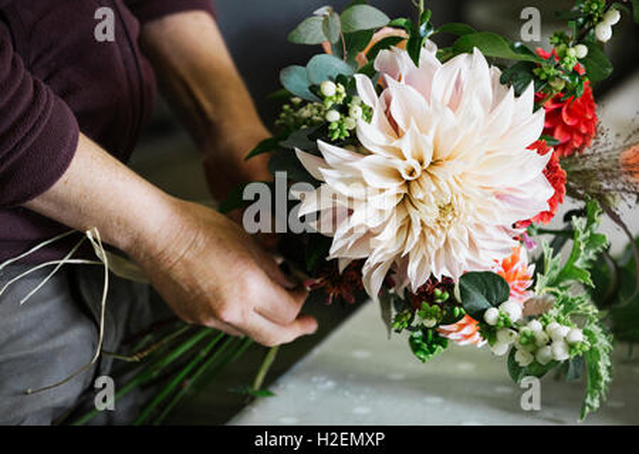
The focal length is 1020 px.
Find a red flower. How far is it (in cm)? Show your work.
Position in the image: (570, 117)
Edge pixels: (553, 50), (577, 152)
Span in pixels = sqrt((577 - 553)^2 + (152 - 50)^2) = 105 px
Actual span: about 9.6 cm
Depth = focal length * actual span / span in pixels = 1020 * 9.6 / 105 = 93.3 cm
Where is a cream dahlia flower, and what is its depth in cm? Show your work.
Position in the image: (430, 170)
Edge pixels: (342, 267), (510, 88)
Span in pixels = sqrt((510 - 342)^2 + (267 - 88)^2) = 245 px
Actual span: about 20.5 cm
Depth = focal length * actual span / span in pixels = 1020 * 20.5 / 245 = 85.3 cm
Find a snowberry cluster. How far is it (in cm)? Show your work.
Position in the image: (533, 336)
Edge pixels: (484, 321), (582, 351)
Span in pixels = sqrt((582 - 484)^2 + (351 - 321)^2) = 102 px
Actual span: about 8.8 cm
Depth = focal length * actual span / span in pixels = 1020 * 8.8 / 102 = 88.0 cm
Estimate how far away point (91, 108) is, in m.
1.049
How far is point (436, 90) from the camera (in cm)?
85.0
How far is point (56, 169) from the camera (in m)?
0.943
